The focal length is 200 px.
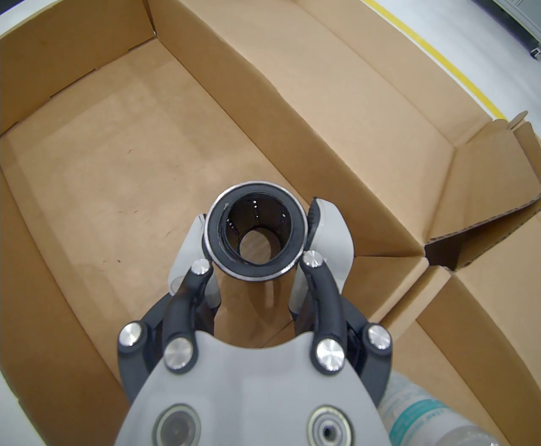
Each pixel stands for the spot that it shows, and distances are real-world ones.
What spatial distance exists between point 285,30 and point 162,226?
20.9 cm

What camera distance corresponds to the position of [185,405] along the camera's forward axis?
0.047m

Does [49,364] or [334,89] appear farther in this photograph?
[334,89]

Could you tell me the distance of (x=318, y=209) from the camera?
0.344 ft

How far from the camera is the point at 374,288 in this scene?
112 millimetres

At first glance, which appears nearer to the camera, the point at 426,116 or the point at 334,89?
the point at 334,89

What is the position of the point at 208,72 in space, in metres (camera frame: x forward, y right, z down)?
(0.173, -0.046, -0.124)

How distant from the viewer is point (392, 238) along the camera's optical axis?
4.78 inches

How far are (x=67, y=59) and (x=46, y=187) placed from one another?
0.122 metres

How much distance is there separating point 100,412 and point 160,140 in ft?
0.668

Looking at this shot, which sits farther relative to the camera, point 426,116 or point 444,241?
point 426,116

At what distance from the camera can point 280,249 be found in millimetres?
167

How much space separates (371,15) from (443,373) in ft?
1.319

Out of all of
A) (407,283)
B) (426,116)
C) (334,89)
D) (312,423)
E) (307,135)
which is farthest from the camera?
(426,116)

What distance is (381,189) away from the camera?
0.372 ft

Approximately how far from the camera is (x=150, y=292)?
0.510 ft

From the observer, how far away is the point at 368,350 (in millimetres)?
63

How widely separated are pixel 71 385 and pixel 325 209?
18.0 centimetres

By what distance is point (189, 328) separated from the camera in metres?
0.064

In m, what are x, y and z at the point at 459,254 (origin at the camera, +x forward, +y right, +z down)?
(0.105, 0.113, 0.023)

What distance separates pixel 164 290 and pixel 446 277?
0.613 feet

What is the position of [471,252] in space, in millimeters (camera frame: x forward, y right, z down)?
(101, 116, 22)

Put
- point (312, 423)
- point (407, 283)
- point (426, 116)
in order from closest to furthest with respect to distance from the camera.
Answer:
point (312, 423), point (407, 283), point (426, 116)
